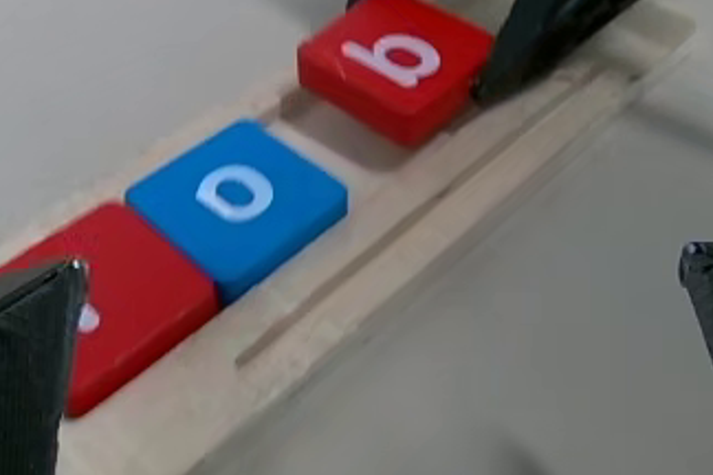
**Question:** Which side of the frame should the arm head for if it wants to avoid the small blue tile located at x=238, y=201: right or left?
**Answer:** right

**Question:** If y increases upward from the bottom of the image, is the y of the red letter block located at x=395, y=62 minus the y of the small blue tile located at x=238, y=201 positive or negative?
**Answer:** positive

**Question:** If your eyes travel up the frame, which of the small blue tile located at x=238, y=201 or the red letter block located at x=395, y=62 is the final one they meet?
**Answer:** the red letter block

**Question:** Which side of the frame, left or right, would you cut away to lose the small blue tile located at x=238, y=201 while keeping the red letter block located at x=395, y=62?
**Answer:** left

